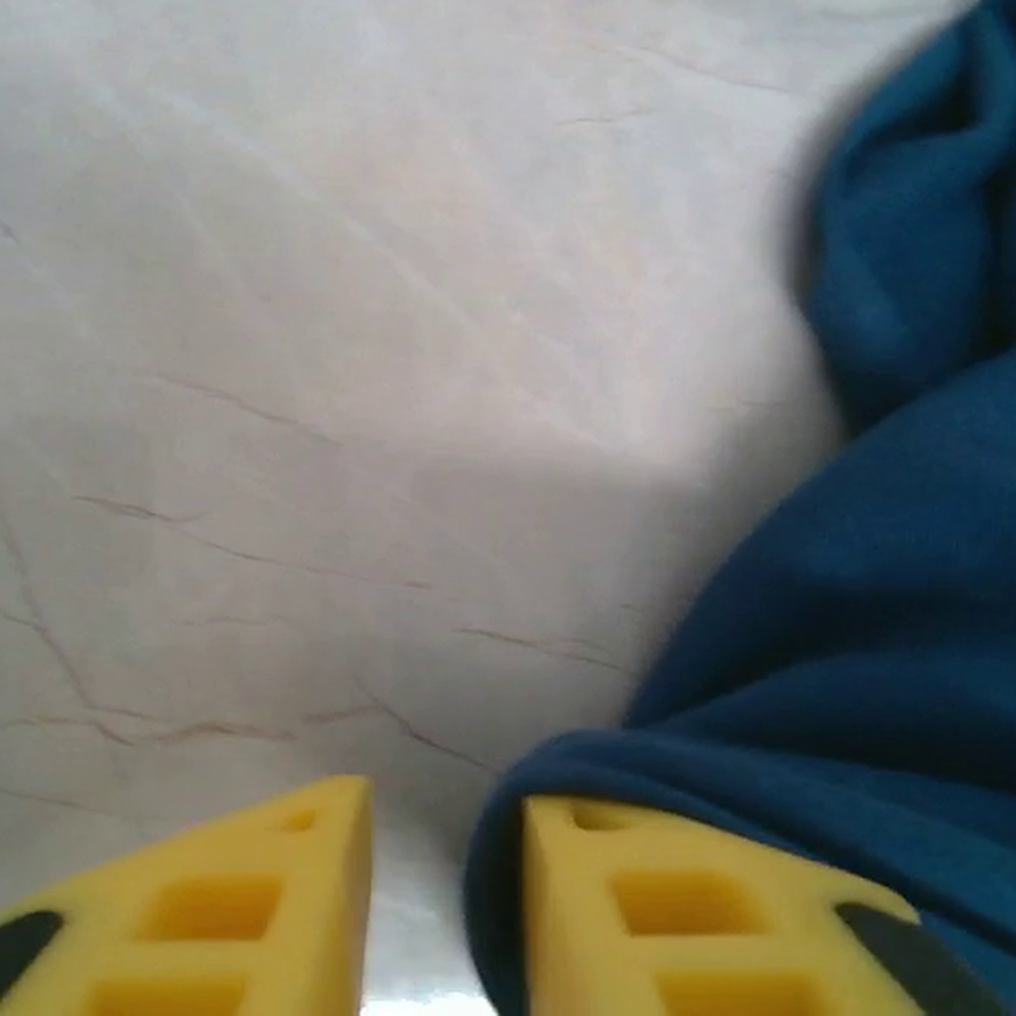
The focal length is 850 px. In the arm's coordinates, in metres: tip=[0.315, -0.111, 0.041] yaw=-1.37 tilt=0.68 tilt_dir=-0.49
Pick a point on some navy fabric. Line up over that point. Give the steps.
Navy fabric: at (891, 697)
Spot straight below the gripper: (443, 821)
Error right in the image ≈ 0.042 m
Error up in the image ≈ 0.014 m
Image right, in the arm's axes = (cos(yaw), sin(yaw)) = (cos(-1.37), sin(-1.37)) = (0.199, -0.980)
Image up, in the arm's axes = (-sin(yaw), cos(yaw)) = (0.980, 0.199)
Move = error right × image right + error up × image up = 0.042 × (0.199, -0.980) + 0.014 × (0.980, 0.199) = (0.022, -0.038) m
New position = tip + move = (0.315, -0.111) + (0.022, -0.038) = (0.337, -0.149) m
Length of the move = √(0.022² + (-0.038)²) = 0.044 m
Lined up to begin with (within 0.02 m)? 0.044 ≥ 0.02, so no
